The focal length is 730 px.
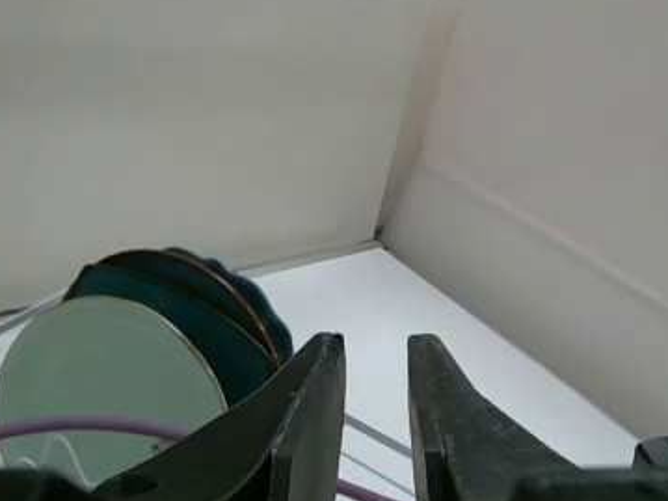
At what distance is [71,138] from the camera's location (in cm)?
73.5

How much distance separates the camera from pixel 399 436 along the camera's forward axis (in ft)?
2.503

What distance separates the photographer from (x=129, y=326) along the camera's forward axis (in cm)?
51.2

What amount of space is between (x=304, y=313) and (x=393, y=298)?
15.0cm

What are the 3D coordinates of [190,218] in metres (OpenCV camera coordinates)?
(-0.169, -0.037, 0.893)

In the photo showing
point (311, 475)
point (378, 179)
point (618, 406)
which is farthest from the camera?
point (378, 179)

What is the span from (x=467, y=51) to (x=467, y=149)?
0.461 feet

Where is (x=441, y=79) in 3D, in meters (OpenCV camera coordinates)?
(0.160, -0.251, 1.066)

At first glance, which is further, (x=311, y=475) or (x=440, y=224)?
(x=440, y=224)

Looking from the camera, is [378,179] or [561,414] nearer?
[561,414]

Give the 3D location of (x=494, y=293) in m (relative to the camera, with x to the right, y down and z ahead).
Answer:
(0.238, 0.063, 1.061)

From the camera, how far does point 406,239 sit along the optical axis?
3.855 ft

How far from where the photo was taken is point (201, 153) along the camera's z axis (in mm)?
855

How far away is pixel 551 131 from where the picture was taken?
95.0 centimetres

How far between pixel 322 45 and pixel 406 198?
34.1cm

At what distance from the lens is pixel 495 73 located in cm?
99.4

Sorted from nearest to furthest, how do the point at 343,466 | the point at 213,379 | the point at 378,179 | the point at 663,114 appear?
the point at 213,379 < the point at 343,466 < the point at 663,114 < the point at 378,179

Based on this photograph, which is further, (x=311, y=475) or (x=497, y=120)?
(x=497, y=120)

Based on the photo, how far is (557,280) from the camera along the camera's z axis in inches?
38.77

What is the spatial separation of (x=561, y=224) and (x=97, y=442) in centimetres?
66.6

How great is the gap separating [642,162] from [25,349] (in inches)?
27.79

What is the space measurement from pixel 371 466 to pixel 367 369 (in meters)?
0.156

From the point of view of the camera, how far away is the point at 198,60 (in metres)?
0.789
